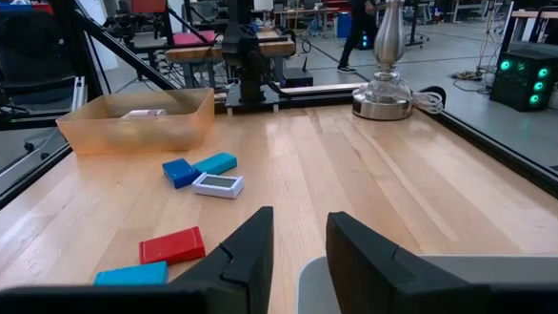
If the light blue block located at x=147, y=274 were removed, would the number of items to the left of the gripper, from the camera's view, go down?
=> yes
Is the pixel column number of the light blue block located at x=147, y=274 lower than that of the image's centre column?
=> yes
